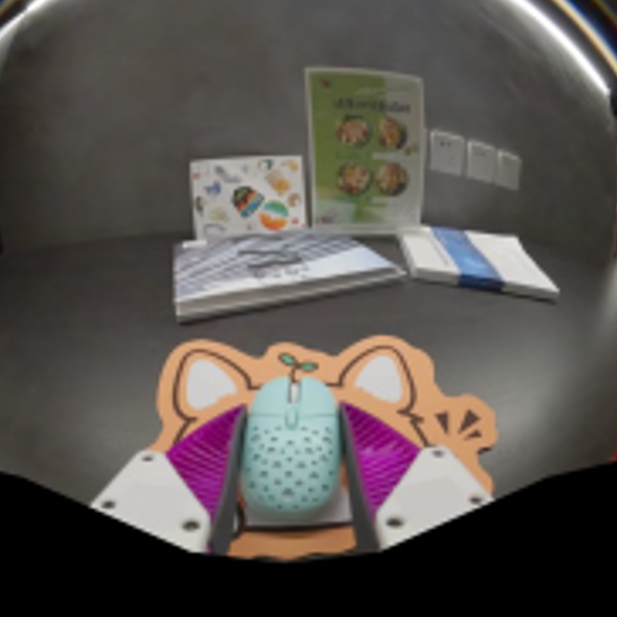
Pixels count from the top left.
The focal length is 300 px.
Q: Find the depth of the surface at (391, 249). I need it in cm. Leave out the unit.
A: 50.7
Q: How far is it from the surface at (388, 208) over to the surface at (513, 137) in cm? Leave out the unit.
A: 44.2
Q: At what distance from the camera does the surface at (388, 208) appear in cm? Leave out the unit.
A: 51.2
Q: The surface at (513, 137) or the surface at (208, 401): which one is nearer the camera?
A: surface at (208, 401)
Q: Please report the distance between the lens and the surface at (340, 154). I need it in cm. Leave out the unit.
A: 45.6
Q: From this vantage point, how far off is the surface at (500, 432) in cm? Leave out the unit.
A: 18.6
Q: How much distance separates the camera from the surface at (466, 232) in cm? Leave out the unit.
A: 56.2
